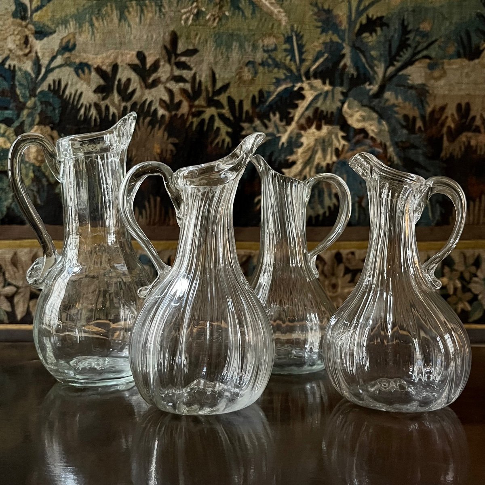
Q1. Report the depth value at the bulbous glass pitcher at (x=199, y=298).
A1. 72 centimetres

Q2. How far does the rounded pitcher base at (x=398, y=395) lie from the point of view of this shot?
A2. 72 centimetres

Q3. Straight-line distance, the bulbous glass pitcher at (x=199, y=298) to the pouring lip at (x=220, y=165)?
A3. 11 centimetres

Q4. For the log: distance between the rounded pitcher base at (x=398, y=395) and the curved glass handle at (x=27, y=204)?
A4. 37 centimetres

